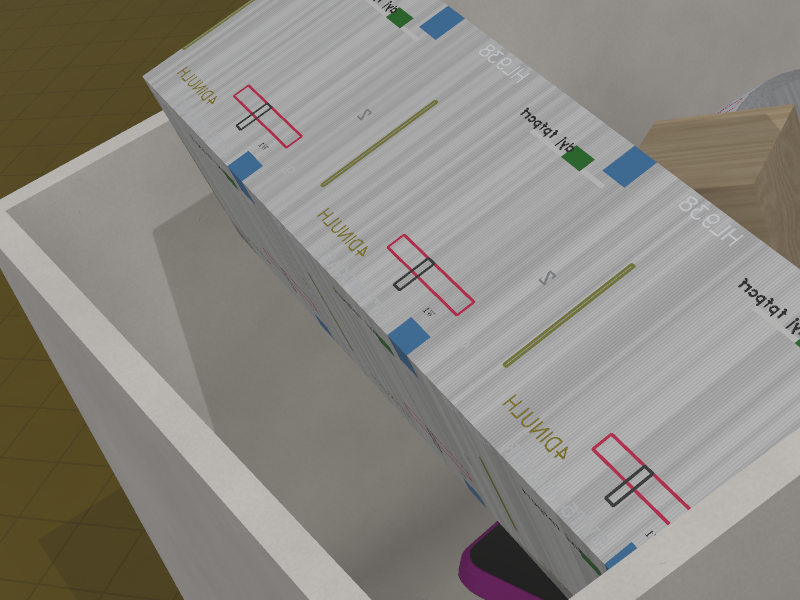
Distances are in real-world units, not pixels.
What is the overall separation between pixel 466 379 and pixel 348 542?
0.886 feet

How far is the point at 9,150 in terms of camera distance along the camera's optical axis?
983 millimetres

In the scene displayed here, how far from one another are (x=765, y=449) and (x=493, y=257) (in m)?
0.078

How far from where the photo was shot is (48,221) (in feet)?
1.425

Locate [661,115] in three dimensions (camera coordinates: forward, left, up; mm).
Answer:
(556, -103, 73)

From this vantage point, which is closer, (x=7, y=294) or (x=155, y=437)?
(x=155, y=437)

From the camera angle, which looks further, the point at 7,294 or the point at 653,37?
the point at 7,294

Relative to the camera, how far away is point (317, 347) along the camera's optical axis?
509 millimetres

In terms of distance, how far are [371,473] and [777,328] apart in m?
0.284

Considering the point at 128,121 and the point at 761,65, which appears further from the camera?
the point at 128,121

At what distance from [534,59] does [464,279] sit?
8.50 inches

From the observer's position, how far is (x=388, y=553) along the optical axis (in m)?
0.569

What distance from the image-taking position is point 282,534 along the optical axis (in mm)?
282

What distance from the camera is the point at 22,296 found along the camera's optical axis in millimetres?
429

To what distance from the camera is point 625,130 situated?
0.549 meters

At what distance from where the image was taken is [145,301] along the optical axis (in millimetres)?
464

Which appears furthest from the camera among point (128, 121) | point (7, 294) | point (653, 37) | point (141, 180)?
point (128, 121)

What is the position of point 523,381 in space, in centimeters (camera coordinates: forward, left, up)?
(29.4, -2.6, -1.7)

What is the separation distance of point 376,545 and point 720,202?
24.1cm

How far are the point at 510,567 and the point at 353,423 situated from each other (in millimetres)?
157

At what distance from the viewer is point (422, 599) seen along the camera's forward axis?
21.65 inches

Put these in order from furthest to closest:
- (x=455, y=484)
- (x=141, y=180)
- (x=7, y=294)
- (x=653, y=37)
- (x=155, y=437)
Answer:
(x=7, y=294) > (x=455, y=484) > (x=653, y=37) > (x=141, y=180) > (x=155, y=437)

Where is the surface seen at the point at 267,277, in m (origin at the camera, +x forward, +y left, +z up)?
(0.486, 0.046, 0.008)
